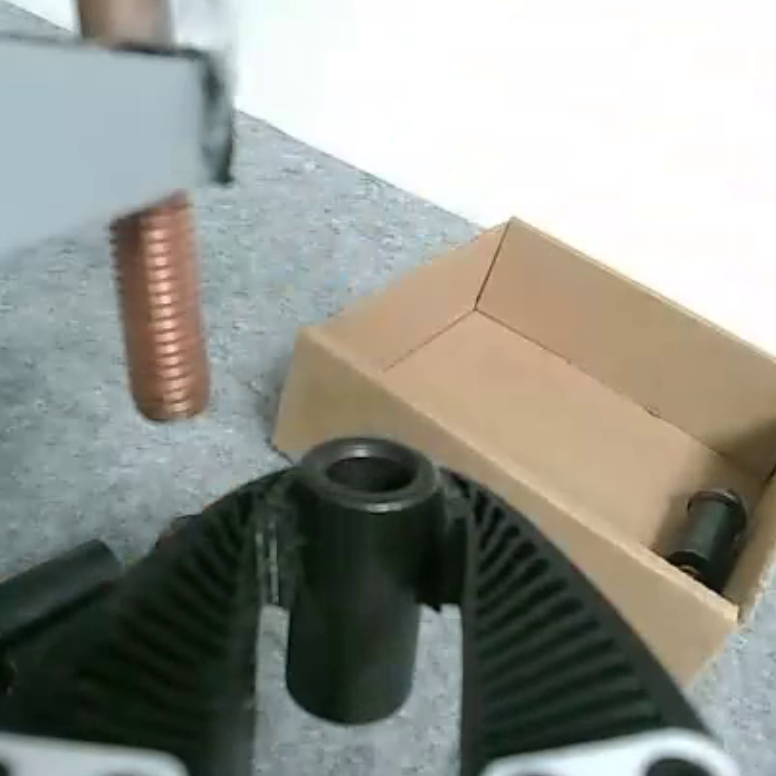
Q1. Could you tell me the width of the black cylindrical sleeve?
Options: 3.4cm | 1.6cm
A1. 1.6cm

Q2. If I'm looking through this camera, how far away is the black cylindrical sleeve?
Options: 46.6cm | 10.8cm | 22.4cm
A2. 10.8cm

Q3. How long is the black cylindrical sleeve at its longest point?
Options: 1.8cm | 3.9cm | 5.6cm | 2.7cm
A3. 3.9cm

